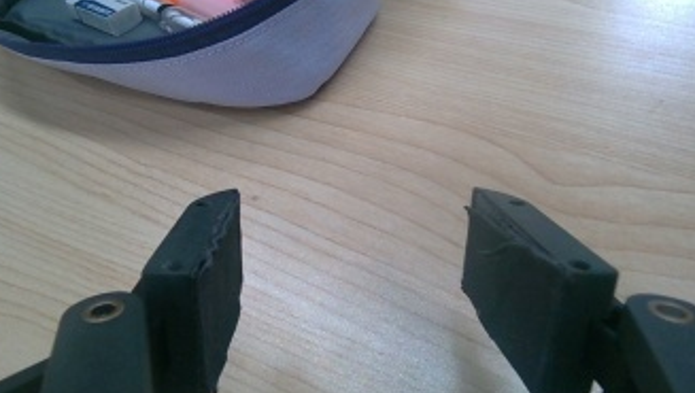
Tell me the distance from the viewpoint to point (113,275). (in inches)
5.7 in
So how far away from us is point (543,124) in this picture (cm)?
16.6 cm
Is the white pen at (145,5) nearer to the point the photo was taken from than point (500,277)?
no
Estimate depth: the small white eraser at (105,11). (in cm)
22.7 cm
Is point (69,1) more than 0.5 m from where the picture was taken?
no
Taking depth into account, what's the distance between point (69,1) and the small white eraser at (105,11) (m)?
0.030 m
